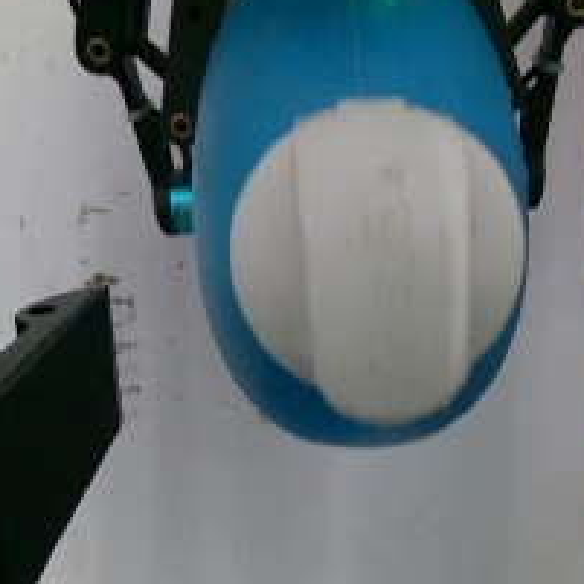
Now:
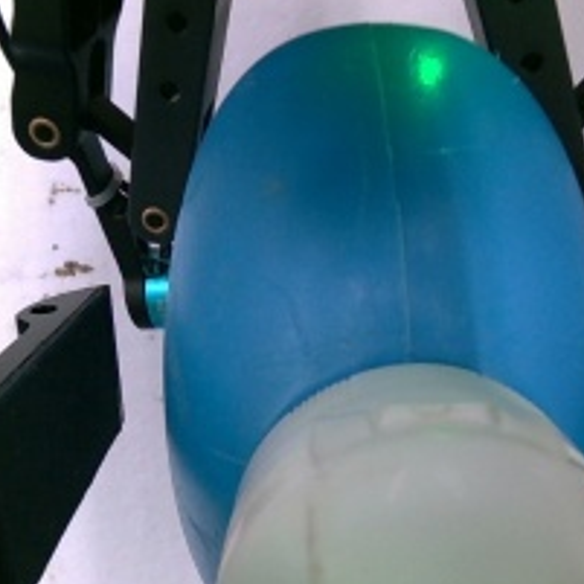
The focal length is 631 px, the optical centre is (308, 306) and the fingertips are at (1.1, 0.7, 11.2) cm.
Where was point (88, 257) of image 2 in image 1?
[115, 269]
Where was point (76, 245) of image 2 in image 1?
[104, 259]
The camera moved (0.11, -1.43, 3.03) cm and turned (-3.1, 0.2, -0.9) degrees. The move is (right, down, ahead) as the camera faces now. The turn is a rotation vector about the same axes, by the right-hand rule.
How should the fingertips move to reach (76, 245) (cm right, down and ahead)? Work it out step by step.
Same point in image 1: (104, 259)
Lens distortion: small
With the camera's turn undone = (104, 259) rotated by (3.1, -0.2, 0.9) degrees = (101, 221)
Disparity in x = 101 - 76 = 25 px
Pixels from centre = 101 - 308 = -207 px
Depth = (focal length × move right - pixels from centre × move ahead) / disparity = (631 × 0.11 - (-207) × 3.03) / 25 = (69.41 - (-627.21)) / 25 = 696.62 / 25 = 27.9 cm
Right of the camera = (x - centre x) × depth / focal length = (76 - 308) × 27.9 / 631 = -10.3 cm
Down from the camera = (y - centre y) × depth / focal length = (245 - 306) × 27.9 / 631 = -2.7 cm
Offset = (right, down, depth) - fingertips = (-10.3, -2.7, 27.9) - (1.1, 0.7, 11.2) = (-11.4, -3.4, 16.7) cm
Is that point where the fingertips would close? no
